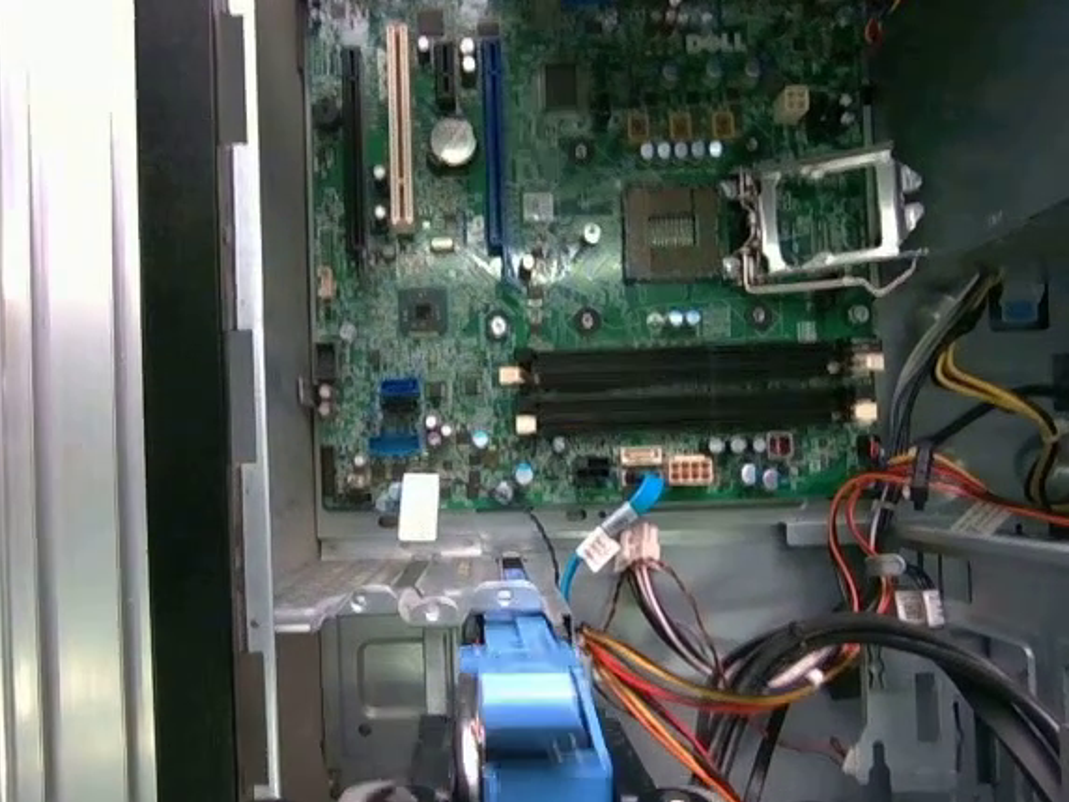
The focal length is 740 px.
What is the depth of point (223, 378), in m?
0.171
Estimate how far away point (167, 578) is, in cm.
16.9
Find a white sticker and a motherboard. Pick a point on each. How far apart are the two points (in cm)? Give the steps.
White sticker: pixel (419, 486), depth ≈ 27.0 cm
Motherboard: pixel (548, 328), depth ≈ 32.3 cm
Gap across the image ≈ 8.5 cm
Depth gap = 32.3 − 27.0 = 5.3 cm
Straight-line distance = √(gap across the image² + depth gap²) = √(8.5² + 5.3²) = 10.0 cm
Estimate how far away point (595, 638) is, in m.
0.299
